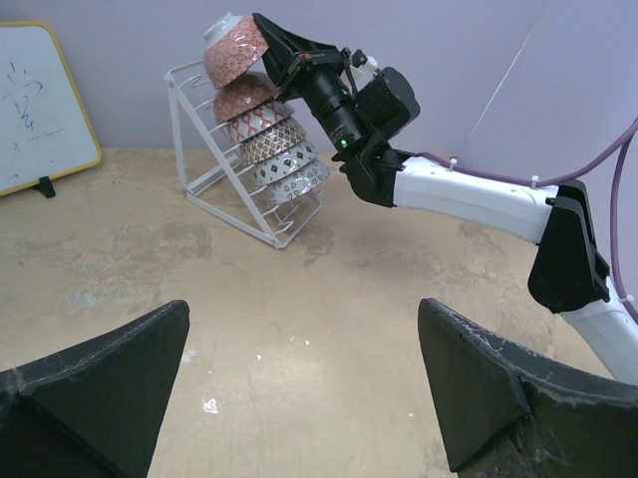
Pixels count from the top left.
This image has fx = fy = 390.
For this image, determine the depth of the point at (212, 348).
Seen from the camera, the point at (212, 348) lies at a depth of 49.1 centimeters.
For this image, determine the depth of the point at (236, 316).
Seen from the camera, the point at (236, 316) lies at a depth of 53.3 centimeters.
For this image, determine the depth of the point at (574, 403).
Seen from the camera, the point at (574, 403) lies at a depth of 5.9 centimeters.
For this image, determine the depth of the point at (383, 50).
Seen from the camera, the point at (383, 50) lies at a depth of 79.9 centimeters.
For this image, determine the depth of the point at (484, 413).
Seen from the camera, the point at (484, 413) lies at a depth of 9.0 centimeters.
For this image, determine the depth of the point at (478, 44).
Seen from the camera, the point at (478, 44) lies at a depth of 87.4 centimeters.
